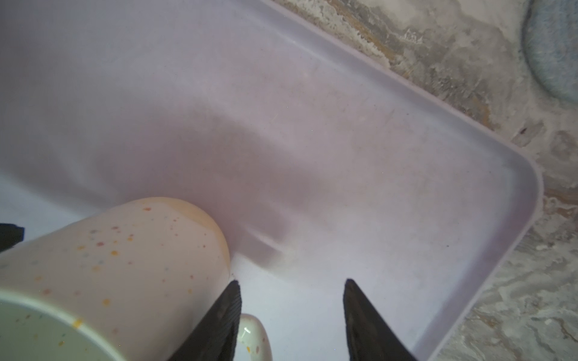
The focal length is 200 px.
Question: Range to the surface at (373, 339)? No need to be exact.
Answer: Approximately 7 cm

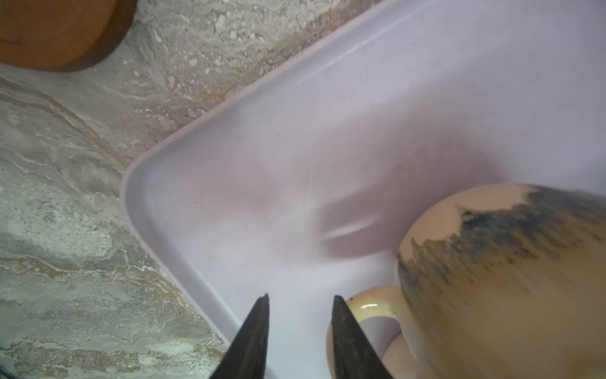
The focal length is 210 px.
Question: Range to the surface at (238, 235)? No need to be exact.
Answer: Approximately 14 cm

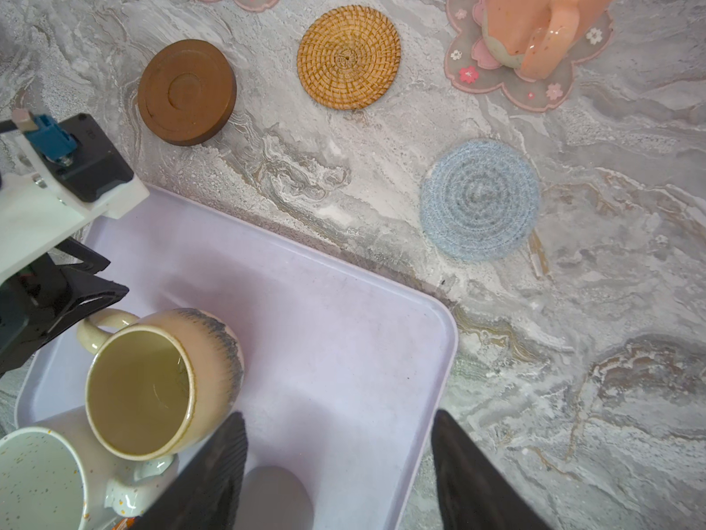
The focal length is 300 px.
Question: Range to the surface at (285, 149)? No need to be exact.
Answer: Approximately 31 cm

